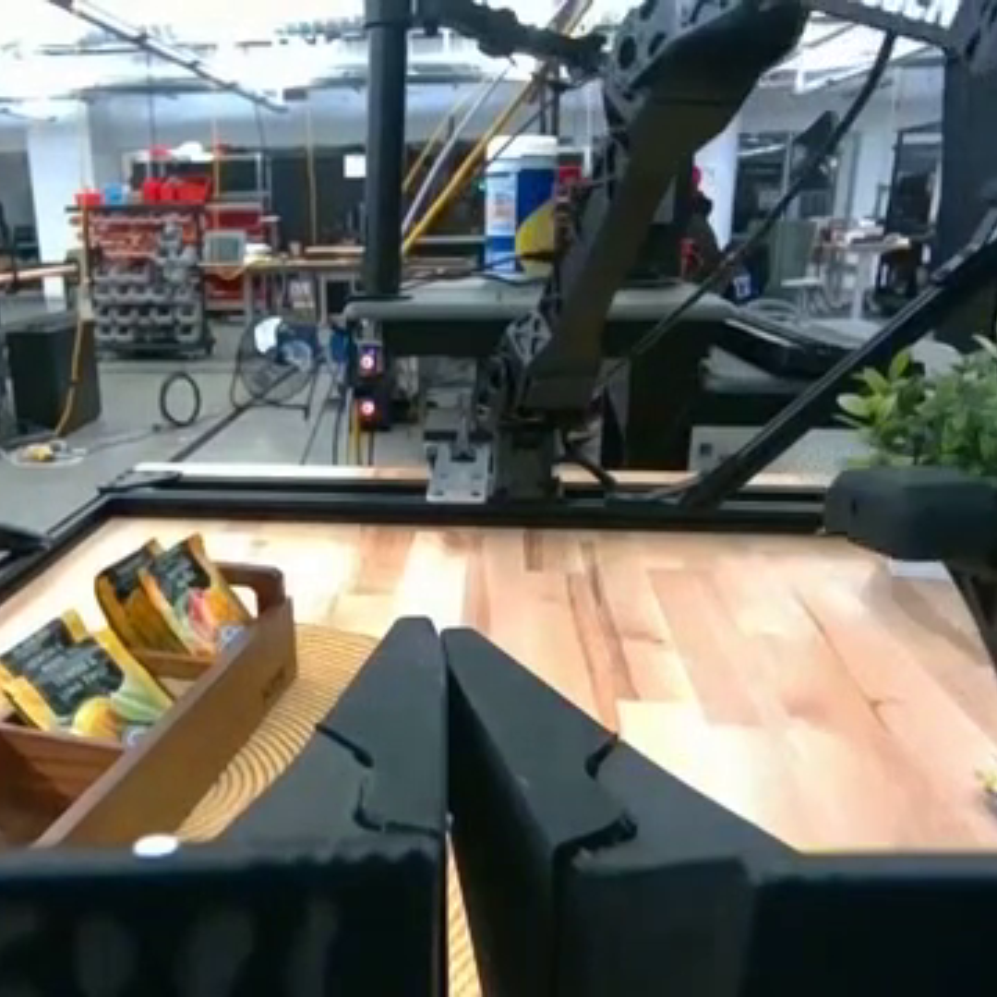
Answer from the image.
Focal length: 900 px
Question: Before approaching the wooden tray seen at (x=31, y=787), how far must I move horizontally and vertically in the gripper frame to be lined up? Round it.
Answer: Left 16 centimetres, down 19 centimetres.

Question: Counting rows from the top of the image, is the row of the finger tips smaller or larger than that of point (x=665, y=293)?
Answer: Larger.

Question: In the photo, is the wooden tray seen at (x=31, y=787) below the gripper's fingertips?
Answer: Yes.

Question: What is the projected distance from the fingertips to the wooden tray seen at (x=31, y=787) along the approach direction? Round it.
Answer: 22 centimetres.

